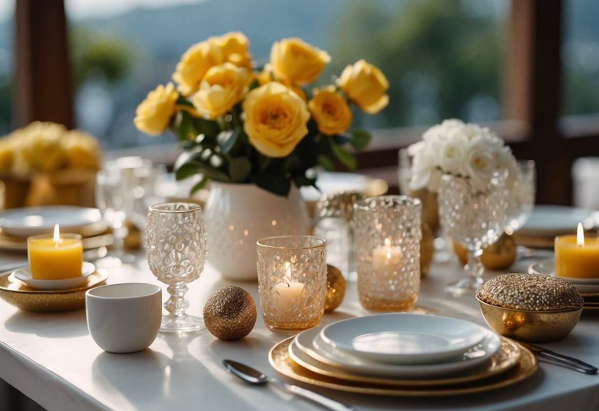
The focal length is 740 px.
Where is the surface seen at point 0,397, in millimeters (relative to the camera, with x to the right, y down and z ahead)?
(-510, 327, 1250)

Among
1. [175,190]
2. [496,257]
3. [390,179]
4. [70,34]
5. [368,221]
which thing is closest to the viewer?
[368,221]

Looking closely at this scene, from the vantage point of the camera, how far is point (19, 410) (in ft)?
4.00

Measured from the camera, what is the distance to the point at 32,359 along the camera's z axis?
3.14ft

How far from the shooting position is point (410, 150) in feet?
4.61

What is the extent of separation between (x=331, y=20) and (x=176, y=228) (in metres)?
5.96

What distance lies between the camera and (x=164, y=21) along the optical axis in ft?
12.7

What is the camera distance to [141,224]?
1572mm

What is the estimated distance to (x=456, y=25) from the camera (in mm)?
6816

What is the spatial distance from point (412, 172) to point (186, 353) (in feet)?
1.94

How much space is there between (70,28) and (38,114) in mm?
370

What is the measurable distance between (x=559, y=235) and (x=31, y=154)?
1406mm

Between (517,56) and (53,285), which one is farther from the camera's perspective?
(517,56)

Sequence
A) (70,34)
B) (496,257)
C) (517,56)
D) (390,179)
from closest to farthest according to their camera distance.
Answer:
(496,257)
(70,34)
(390,179)
(517,56)

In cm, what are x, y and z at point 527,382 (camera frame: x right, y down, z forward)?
(26, 20, 83)

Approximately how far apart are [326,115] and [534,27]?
3.49 m

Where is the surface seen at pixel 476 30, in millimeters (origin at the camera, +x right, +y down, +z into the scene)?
(1609, -1593, 6719)

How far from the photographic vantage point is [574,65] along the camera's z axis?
5.54 meters

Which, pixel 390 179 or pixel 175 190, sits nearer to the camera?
pixel 175 190

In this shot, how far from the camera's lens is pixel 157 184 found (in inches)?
67.7

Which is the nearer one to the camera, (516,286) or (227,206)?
(516,286)

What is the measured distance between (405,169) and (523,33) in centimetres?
321

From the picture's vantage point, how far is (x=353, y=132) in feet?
4.85
